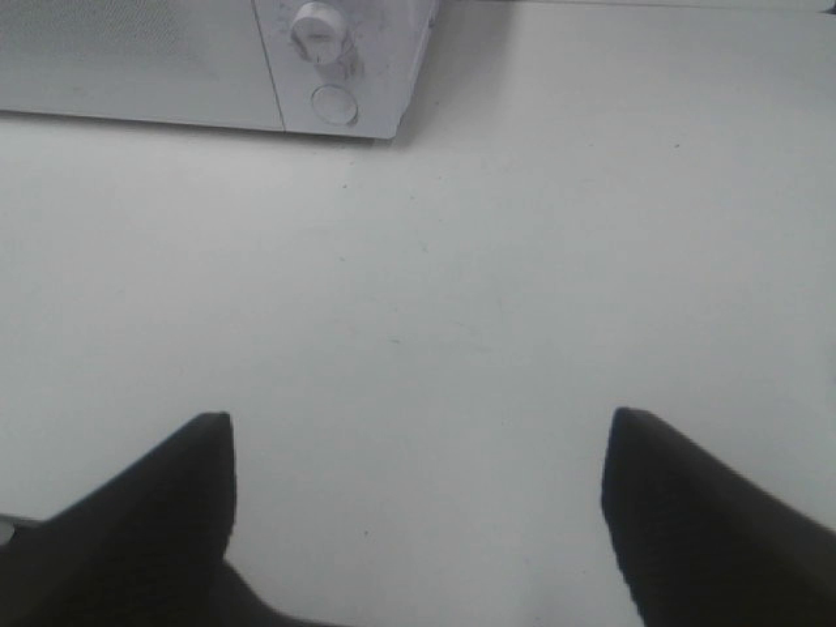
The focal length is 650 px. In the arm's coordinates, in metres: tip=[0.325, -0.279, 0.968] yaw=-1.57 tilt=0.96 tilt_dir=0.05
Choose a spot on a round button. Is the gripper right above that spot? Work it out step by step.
Round button: at (333, 103)
Spot straight below the gripper: (434, 623)
Offset right in the picture ≈ -0.071 m
Offset up in the picture ≈ 0.353 m
Picture right, in the arm's axes = (cos(yaw), sin(yaw)) = (cos(-1.57), sin(-1.57)) = (0.001, -1.000)
Picture up, in the arm's axes = (-sin(yaw), cos(yaw)) = (1.000, 0.001)
Move = offset right × picture right + offset up × picture up = -0.071 × (0.001, -1.000) + 0.353 × (1.000, 0.001) = (0.353, 0.071) m
New position = tip + move = (0.325, -0.279) + (0.353, 0.071) = (0.678, -0.208) m
Length of the move = √(0.353² + 0.071²) = 0.360 m
Lined up (within 0.02 m)? 0.360 ≥ 0.02, so no
